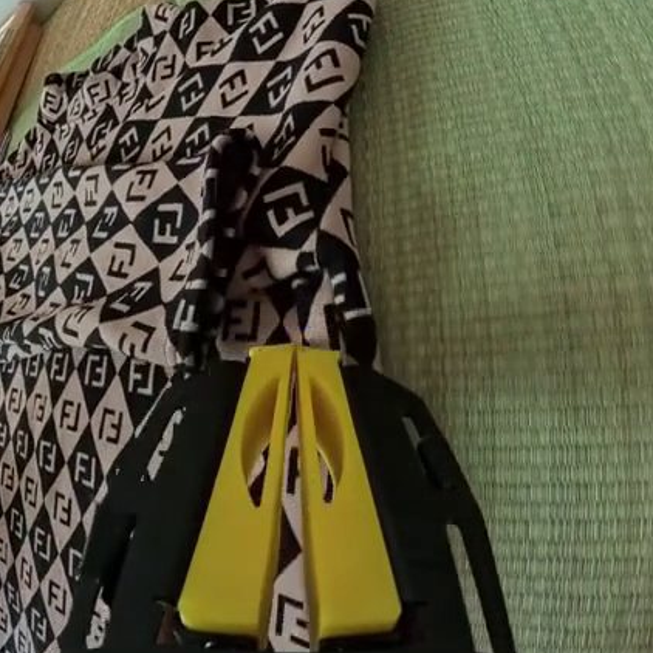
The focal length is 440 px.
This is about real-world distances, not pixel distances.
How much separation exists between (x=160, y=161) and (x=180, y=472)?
0.247 meters

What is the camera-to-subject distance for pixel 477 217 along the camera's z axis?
18.9 cm

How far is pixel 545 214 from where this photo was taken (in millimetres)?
174

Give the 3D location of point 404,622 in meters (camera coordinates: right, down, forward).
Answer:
(0.013, 0.046, 0.059)

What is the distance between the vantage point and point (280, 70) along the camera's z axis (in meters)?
0.245

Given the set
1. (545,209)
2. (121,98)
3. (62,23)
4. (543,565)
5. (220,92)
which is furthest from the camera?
(62,23)

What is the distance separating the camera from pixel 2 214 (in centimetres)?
40.5

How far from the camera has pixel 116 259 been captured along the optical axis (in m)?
0.261

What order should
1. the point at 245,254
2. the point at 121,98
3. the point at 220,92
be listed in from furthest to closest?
the point at 121,98 → the point at 220,92 → the point at 245,254

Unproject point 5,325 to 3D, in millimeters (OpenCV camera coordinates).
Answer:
(-263, -6, 298)

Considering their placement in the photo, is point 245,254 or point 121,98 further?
point 121,98

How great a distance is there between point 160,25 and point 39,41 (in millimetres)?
428

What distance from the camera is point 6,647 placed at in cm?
25.2

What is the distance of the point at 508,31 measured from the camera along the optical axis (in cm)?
20.4

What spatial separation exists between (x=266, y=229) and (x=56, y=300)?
0.637ft

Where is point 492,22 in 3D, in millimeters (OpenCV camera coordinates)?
(98, -176, 209)

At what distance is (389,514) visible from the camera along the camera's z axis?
2.88 inches

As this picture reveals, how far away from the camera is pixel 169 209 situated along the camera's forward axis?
24.6 centimetres

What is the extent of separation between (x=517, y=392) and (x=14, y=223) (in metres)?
0.463

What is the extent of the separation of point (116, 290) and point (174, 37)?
0.748 ft

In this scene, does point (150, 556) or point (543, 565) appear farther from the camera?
point (543, 565)

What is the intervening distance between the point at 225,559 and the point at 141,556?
0.046 ft

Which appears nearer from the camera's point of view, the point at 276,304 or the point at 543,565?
the point at 543,565
